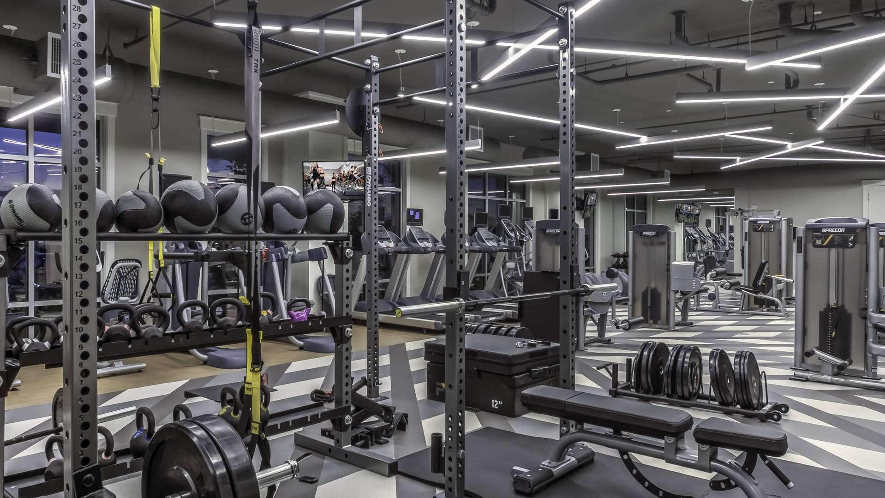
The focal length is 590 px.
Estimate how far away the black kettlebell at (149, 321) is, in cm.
267.2
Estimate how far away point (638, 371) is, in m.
4.211
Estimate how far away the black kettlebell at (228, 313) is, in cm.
285.7
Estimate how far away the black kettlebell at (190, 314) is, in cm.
288.5
